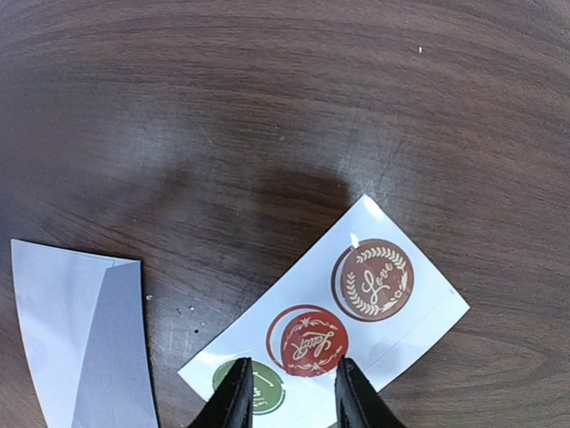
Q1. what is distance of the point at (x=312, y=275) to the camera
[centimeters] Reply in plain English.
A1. The point at (x=312, y=275) has a depth from the camera of 11.5 centimeters.

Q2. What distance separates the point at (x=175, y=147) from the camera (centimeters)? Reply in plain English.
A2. Looking through the camera, the point at (x=175, y=147) is about 12.2 centimeters away.

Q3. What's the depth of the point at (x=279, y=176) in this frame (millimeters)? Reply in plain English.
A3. The point at (x=279, y=176) appears at a camera distance of 116 millimeters.

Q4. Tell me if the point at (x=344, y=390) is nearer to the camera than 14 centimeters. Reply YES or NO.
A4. YES

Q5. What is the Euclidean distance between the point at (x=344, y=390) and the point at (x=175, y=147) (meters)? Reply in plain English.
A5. Going straight from the point at (x=344, y=390) to the point at (x=175, y=147) covers 0.113 meters.

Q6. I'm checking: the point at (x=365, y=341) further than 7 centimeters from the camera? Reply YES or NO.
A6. YES

